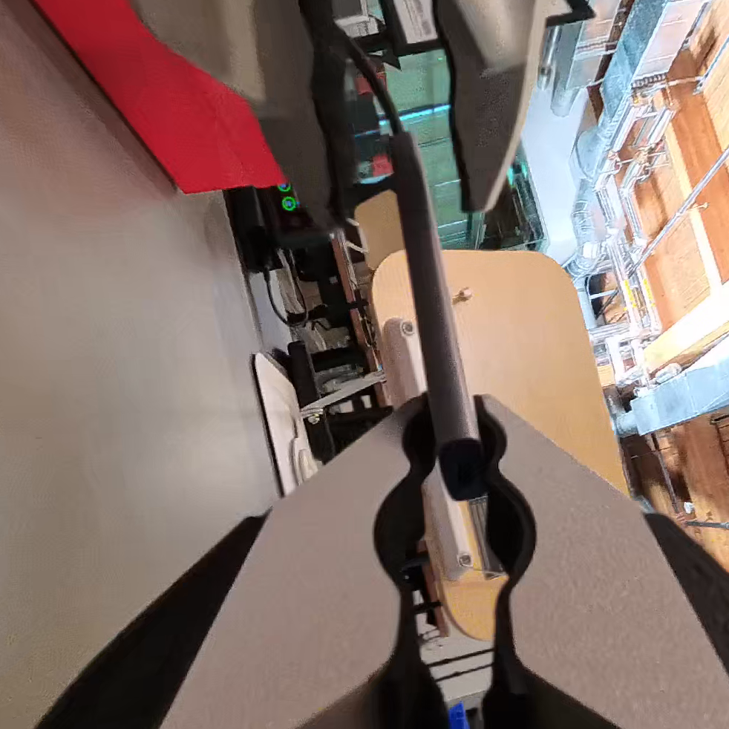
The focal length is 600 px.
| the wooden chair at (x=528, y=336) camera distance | 22.2 inches. |
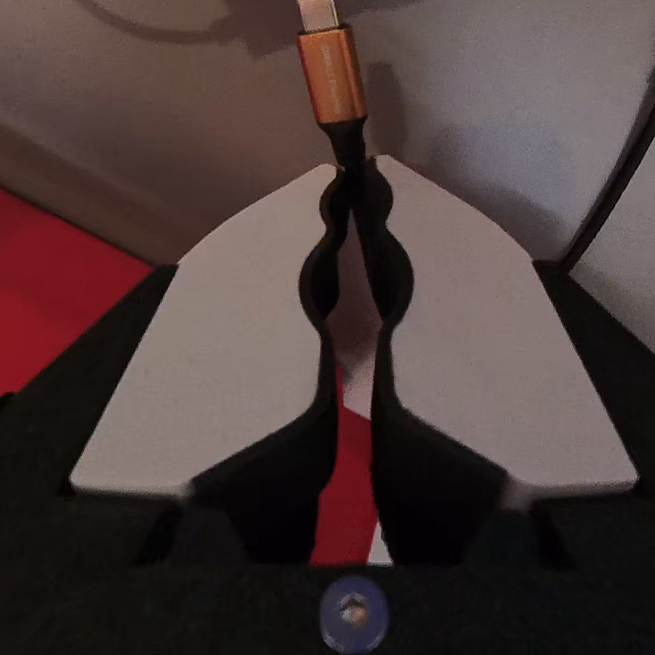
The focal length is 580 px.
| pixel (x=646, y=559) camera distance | 2.4 inches. |
